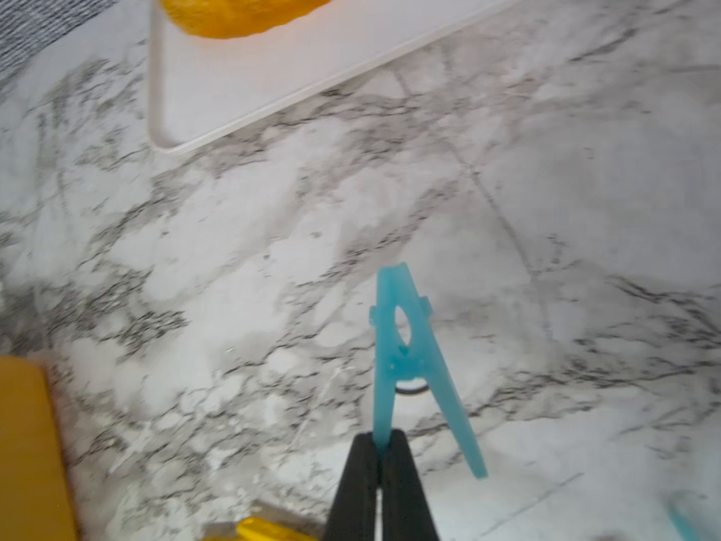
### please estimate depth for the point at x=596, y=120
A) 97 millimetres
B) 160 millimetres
B) 160 millimetres

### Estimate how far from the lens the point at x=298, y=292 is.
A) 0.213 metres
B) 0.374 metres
A) 0.213 metres

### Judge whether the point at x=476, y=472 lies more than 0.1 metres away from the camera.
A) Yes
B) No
A) Yes

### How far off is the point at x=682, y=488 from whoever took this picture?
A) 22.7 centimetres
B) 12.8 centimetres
B) 12.8 centimetres

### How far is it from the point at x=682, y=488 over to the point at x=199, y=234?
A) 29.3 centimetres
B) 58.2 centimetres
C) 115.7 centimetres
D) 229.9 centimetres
A) 29.3 centimetres

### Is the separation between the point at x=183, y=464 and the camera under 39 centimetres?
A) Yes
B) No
A) Yes

